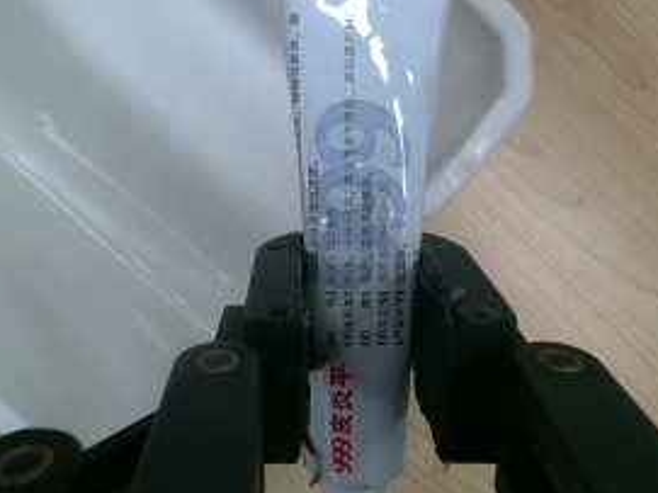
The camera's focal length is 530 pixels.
[request] Judging by depth only, is the spot at (389, 280) nearer to the viewer than the spot at (176, 32)?
(A) No (B) Yes
[reply] (B) Yes
[request] In terms of depth, which comes first from the camera: the spot at (81, 416) or the tube @ (365, 178)?
(A) the spot at (81, 416) (B) the tube @ (365, 178)
[reply] (B) the tube @ (365, 178)
[request] Is the gap between the camera and the spot at (574, 275) smaller than 20 inches?
(A) Yes (B) No
[reply] (A) Yes
[request] does the spot at (74, 299) sit further than 7 inches away from the lens
(A) Yes (B) No
[reply] (A) Yes
[request] i need the depth for the spot at (341, 66)
(A) 5.5 inches (B) 3.2 inches (C) 1.8 inches
[reply] (B) 3.2 inches
[request] Not the pixel distance, the real one: how far is the tube @ (365, 178) from the spot at (389, 280)?
(A) 1.3 inches (B) 0.7 inches
[reply] (B) 0.7 inches
[request] In this picture, how far from the camera is the spot at (370, 484)?
(A) 12.7 inches (B) 4.2 inches (C) 7.3 inches (D) 2.4 inches
[reply] (B) 4.2 inches
